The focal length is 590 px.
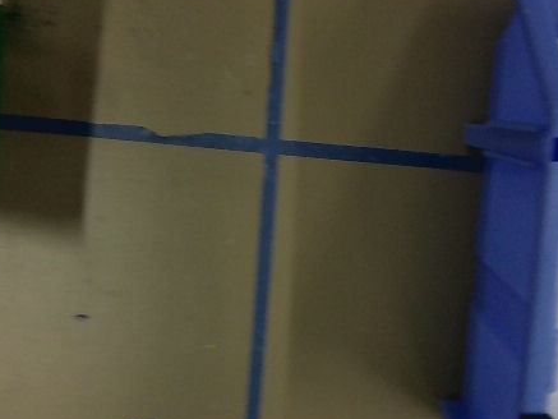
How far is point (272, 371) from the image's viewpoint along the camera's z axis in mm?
418

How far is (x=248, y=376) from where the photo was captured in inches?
16.48

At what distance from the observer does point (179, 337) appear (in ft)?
1.362

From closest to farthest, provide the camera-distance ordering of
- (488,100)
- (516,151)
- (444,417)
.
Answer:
1. (516,151)
2. (488,100)
3. (444,417)

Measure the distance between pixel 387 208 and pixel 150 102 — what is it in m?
0.172

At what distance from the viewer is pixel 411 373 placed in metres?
0.418

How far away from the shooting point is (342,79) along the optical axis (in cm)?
38.2

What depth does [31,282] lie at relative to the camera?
0.411 metres

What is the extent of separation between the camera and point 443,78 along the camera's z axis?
1.253ft

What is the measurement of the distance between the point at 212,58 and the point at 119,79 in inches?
2.45

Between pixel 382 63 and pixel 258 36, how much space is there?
0.268 feet

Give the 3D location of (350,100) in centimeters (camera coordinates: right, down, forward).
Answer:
(4.7, -7.1, 38.4)

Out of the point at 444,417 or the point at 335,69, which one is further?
the point at 444,417

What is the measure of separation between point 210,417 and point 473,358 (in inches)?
7.47

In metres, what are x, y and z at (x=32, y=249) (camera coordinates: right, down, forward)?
(-0.168, 0.027, 0.407)

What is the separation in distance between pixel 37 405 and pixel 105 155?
0.623 feet

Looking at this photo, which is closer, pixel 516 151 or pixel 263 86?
pixel 516 151

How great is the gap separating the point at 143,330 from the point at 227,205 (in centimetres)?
10.7

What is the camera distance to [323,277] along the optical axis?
40.5cm

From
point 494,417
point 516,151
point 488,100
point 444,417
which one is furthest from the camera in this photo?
point 444,417

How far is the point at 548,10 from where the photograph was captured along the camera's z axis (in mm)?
284

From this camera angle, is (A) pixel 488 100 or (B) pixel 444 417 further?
(B) pixel 444 417

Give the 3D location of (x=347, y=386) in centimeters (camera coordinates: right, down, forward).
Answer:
(4.9, 12.6, 41.9)
